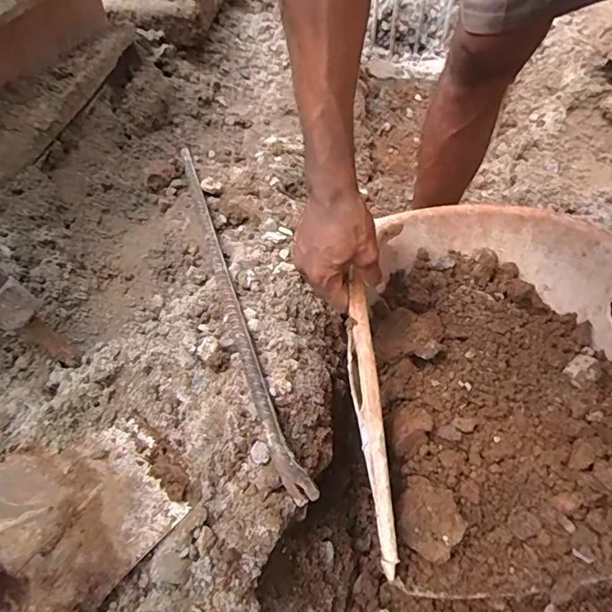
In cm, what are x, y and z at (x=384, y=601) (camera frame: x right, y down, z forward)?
(9.5, 35.7, 56.3)

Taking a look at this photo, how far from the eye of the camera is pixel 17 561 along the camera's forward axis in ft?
1.293

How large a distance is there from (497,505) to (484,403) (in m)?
0.098

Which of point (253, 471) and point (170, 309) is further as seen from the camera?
point (170, 309)

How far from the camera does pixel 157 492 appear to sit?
448 mm

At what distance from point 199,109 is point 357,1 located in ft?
2.350

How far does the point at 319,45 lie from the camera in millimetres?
361

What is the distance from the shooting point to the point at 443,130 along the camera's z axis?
59.1 cm

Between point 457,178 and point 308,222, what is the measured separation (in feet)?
1.043

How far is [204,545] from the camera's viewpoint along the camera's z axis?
426 mm

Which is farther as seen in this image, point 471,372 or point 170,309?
point 170,309

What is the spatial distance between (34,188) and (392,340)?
51.3 cm

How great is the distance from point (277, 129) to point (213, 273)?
0.490m

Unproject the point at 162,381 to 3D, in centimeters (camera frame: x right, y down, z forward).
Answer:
(-15.9, 8.4, 51.5)

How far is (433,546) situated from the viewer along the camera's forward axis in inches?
15.87

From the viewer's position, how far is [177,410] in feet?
1.640

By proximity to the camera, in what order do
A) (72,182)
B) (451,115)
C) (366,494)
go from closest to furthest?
(451,115), (366,494), (72,182)

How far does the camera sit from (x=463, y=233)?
0.632 metres

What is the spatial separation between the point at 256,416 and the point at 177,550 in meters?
0.145

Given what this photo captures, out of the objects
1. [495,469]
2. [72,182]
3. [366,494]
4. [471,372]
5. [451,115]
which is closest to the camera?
[495,469]

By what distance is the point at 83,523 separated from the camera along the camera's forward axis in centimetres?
42.3

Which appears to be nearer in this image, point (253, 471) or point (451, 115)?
point (253, 471)

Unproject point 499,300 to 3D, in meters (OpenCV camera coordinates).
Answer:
(0.247, -0.008, 0.596)
